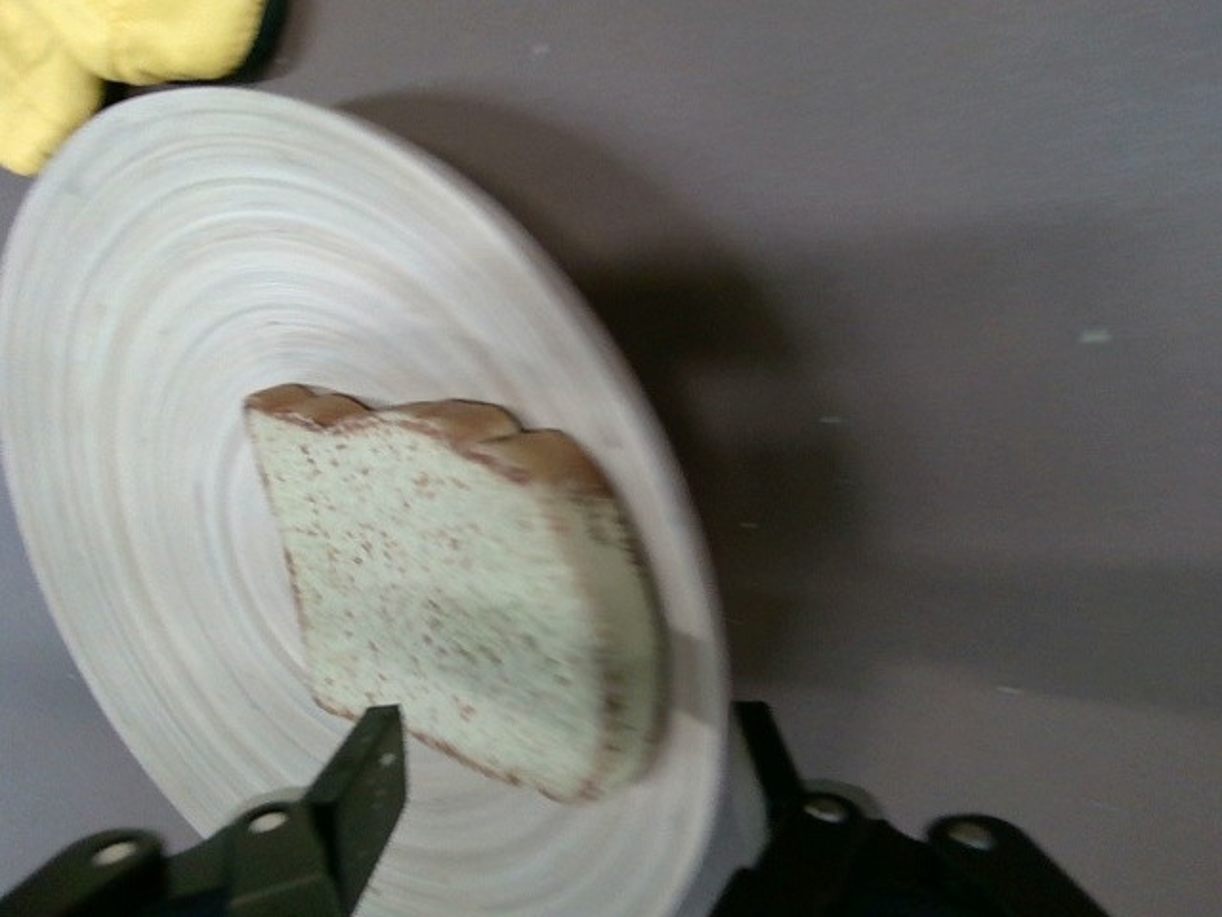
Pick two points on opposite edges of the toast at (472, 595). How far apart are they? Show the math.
True size ≈ 11.2 cm
Edges: (424, 403), (521, 785)
Apparent size = sqrt((521 - 424)^2 + (785 - 403)^2) = 394 px
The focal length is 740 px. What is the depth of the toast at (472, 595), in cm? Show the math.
Depth = focal length * true size / apparent size = 740 * 11.2 / 394 = 21.0 cm
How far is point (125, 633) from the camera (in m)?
0.31
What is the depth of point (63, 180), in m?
0.22
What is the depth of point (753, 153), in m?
0.17
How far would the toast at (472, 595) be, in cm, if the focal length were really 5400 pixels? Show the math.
Depth = focal length * true size / apparent size = 5400 * 11.2 / 394 = 153.5 cm
